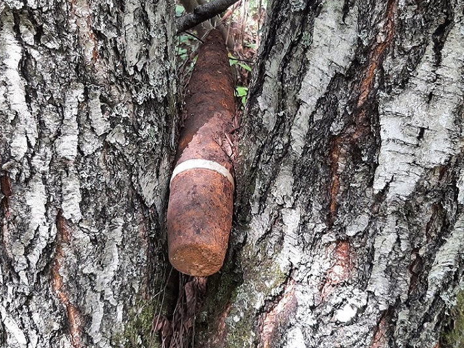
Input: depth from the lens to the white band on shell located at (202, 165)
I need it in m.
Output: 0.752 m.
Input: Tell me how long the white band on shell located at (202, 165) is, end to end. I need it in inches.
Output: 3.0 in.
